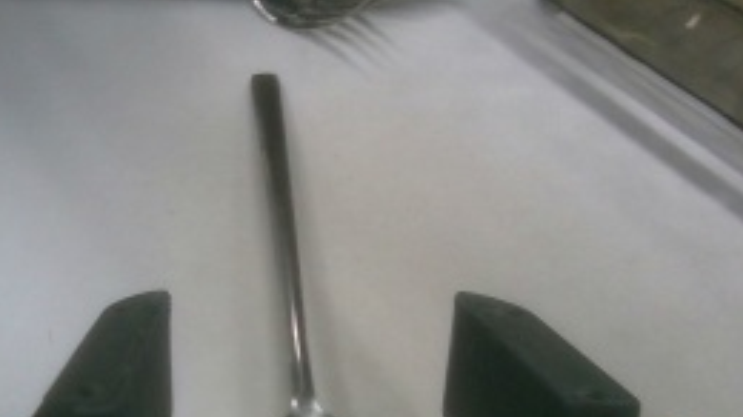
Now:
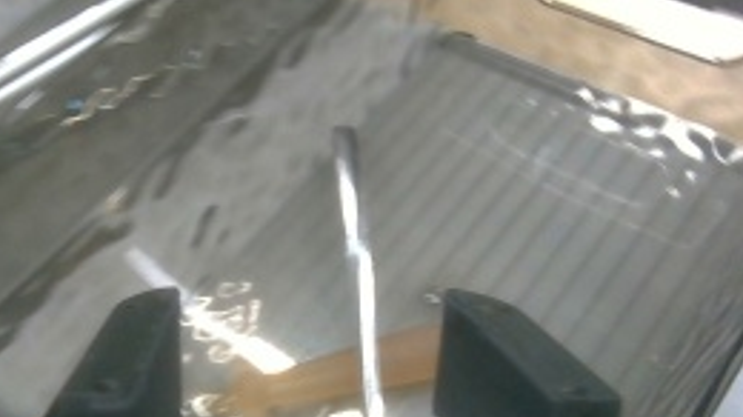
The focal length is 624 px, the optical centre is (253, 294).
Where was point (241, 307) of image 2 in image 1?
out of view
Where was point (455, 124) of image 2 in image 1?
out of view
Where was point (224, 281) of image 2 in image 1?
out of view
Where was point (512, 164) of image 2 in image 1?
out of view
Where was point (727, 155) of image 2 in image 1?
out of view
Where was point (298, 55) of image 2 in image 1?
out of view
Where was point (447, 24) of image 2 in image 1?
out of view
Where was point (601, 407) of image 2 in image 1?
on the gripper
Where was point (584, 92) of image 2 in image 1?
out of view
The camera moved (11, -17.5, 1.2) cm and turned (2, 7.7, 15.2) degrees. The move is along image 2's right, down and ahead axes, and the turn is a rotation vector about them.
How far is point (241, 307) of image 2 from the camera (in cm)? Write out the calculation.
Match in image 1: out of view, so can't triangulate
Depth by eye ≈ 24.2 cm
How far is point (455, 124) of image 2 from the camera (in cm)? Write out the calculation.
Match in image 1: out of view, so can't triangulate
Depth by eye ≈ 26.9 cm
